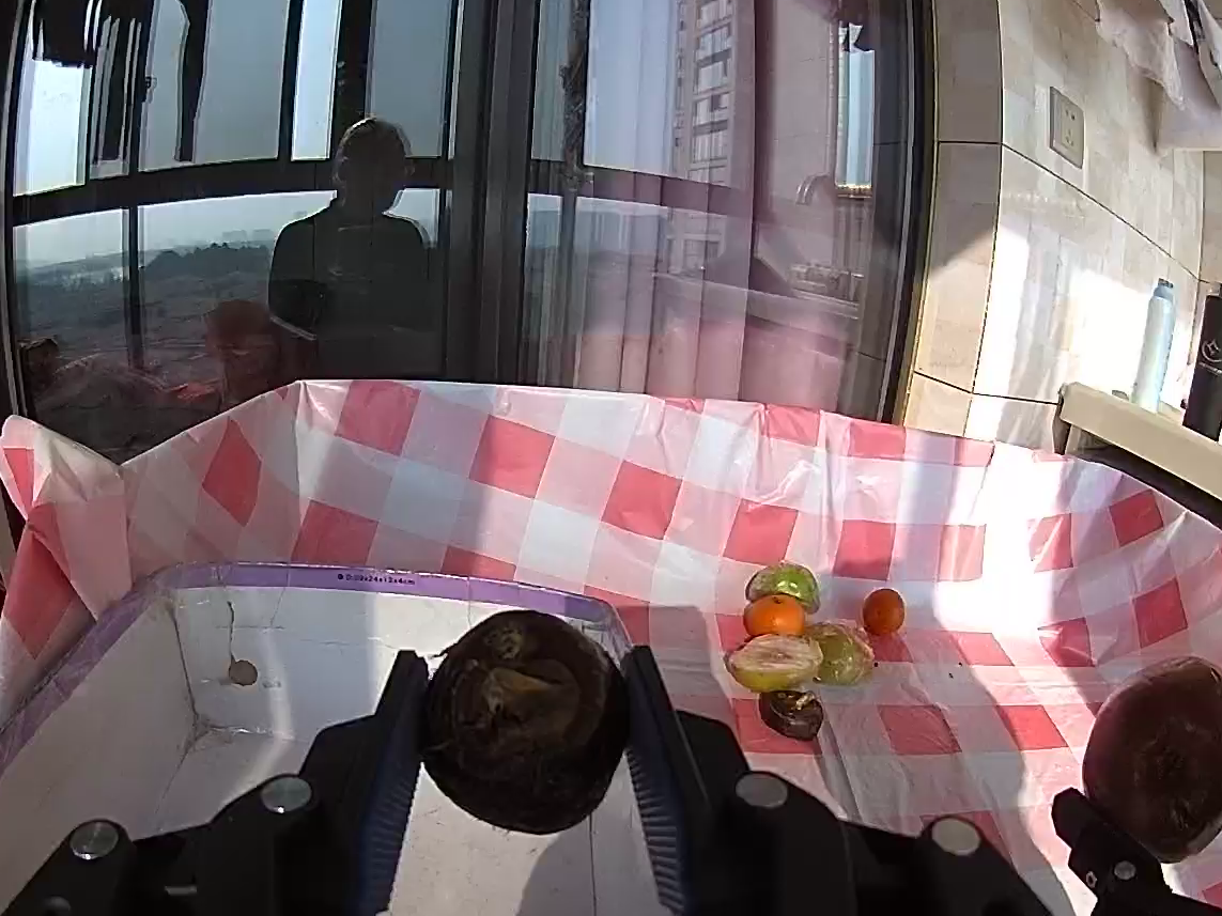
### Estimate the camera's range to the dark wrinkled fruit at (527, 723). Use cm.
Estimated at 10.3 cm.

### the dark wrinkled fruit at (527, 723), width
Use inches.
1.3 in

